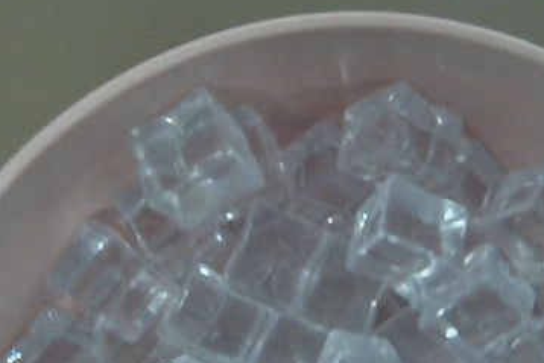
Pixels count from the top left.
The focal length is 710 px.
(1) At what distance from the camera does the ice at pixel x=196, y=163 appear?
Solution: 17.5 cm
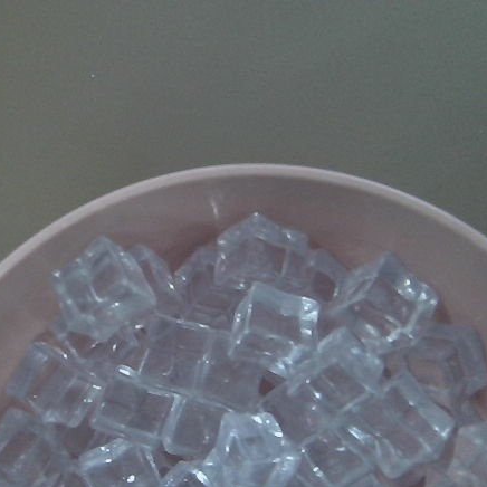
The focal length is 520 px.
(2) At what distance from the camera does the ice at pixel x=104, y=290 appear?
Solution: 15.9 cm
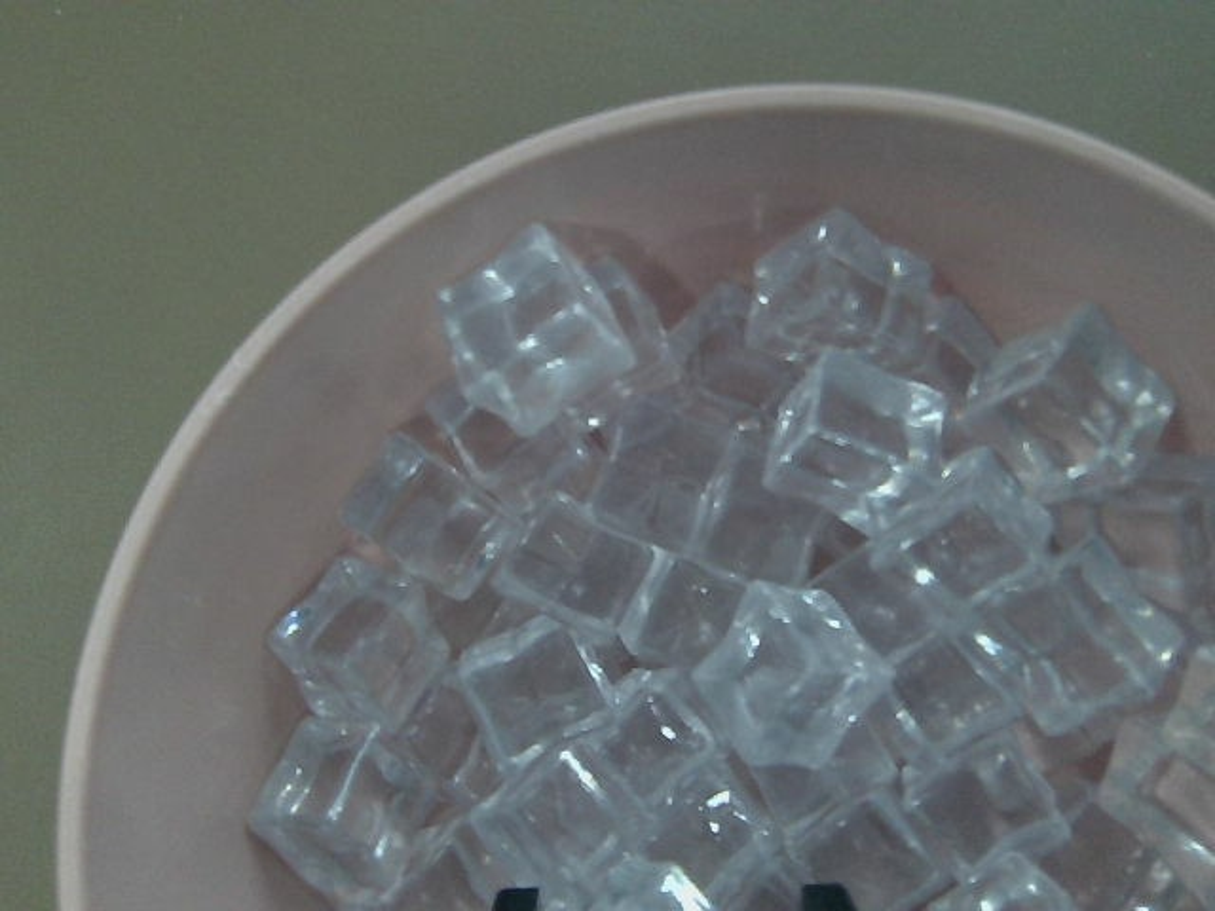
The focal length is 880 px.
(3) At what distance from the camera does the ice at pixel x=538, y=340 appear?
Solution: 14.7 cm
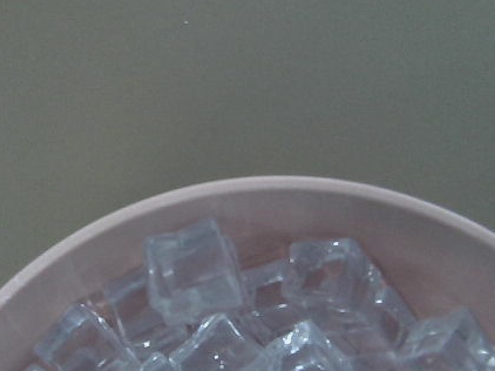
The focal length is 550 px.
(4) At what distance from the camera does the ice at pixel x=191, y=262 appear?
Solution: 15.4 cm
